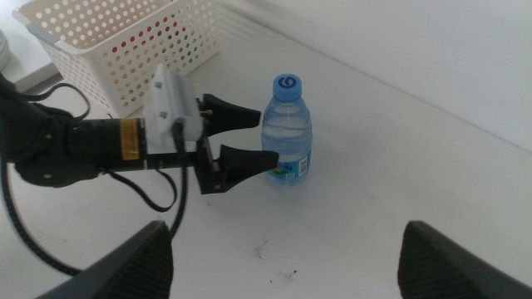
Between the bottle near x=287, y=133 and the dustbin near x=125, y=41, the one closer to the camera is the bottle.
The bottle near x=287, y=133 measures 6 cm across.
